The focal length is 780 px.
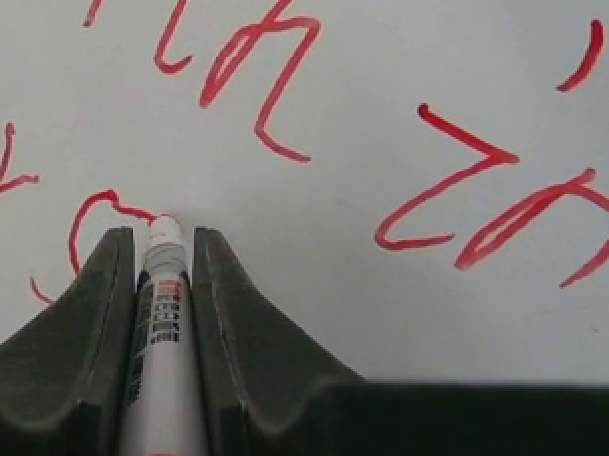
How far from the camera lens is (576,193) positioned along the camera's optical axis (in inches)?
6.41

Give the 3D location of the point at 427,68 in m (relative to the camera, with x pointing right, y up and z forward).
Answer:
(0.025, 0.033, 0.162)

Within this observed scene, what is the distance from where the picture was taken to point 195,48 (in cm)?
17.6

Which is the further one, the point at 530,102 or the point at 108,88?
the point at 108,88

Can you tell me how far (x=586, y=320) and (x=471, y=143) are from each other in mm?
43

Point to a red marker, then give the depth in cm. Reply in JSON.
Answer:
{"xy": [159, 355], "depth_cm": 10.0}

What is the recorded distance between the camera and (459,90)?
0.161 metres

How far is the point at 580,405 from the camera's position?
0.038 meters

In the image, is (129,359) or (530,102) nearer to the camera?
(129,359)

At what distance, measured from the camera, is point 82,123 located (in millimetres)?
194

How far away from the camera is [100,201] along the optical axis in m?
0.200

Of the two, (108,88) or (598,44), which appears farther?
(108,88)

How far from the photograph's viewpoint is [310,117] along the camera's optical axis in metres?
0.174

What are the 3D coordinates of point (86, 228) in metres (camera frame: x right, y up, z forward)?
(-0.058, 0.000, 0.205)

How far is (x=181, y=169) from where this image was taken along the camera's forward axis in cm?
18.9

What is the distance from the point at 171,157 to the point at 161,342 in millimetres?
91

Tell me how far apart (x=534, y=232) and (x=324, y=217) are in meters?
0.044

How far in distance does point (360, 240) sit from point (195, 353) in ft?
0.268
